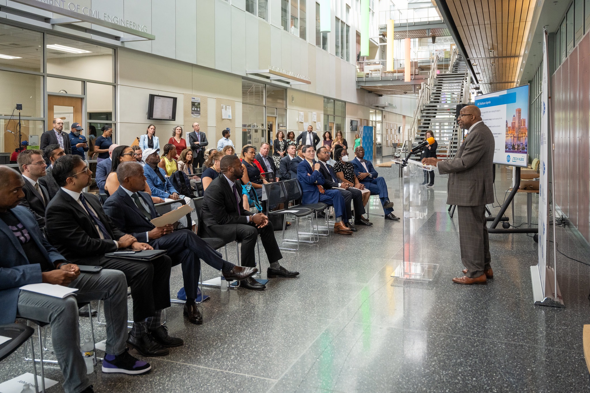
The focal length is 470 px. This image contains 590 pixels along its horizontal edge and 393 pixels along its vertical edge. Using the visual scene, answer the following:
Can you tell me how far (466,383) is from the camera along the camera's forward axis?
2.79 meters

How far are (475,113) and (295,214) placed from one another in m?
2.81

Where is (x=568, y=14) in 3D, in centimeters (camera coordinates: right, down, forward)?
(478, -319, 828)

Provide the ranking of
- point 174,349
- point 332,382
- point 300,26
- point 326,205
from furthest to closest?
point 300,26, point 326,205, point 174,349, point 332,382

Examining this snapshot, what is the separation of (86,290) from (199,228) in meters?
2.06

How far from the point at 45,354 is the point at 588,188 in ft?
20.0

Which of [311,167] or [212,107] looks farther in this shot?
[212,107]

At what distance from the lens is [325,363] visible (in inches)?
122

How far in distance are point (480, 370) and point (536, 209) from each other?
8.25m

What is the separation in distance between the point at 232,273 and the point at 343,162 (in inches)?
198

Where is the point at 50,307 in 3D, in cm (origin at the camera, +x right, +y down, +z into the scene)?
(-134, 61, 260)

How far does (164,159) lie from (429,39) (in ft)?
129

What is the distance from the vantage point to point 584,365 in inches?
119

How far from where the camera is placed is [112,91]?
1148 centimetres

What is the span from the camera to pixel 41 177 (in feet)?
16.8

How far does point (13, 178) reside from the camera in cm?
276

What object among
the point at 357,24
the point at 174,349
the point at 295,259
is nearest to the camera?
the point at 174,349

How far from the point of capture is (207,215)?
5004mm

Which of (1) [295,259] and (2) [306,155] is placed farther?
(2) [306,155]

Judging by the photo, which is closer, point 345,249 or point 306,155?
point 345,249

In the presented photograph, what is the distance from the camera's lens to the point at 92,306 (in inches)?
171

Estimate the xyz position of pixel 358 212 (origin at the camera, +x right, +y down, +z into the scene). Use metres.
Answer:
(1.14, 0.29, 8.44)

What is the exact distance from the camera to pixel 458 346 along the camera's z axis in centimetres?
333
